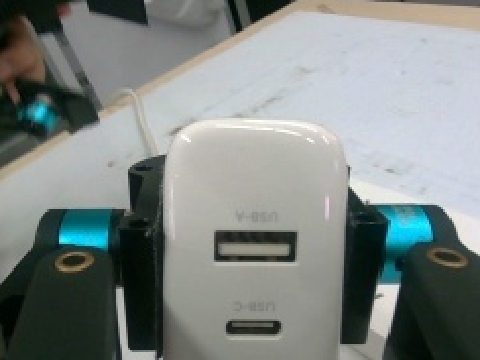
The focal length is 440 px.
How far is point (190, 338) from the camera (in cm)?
7.8
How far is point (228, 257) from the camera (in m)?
0.076
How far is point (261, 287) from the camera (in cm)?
7.6
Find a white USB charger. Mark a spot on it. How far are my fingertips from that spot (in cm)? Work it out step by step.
Where the fingertips would meet: pixel (233, 238), depth ≈ 11.2 cm
White USB charger: pixel (255, 275), depth ≈ 7.6 cm
Ahead = object depth - fingertip depth = 7.6 - 11.2 = -3.6 cm
Right of the fingertips ≈ 0.1 cm
Down from the fingertips ≈ 0.4 cm
Total distance = √(ahead² + right² + down²) = √((-3.6)² + 0.1² + 0.4²) = 3.6 cm
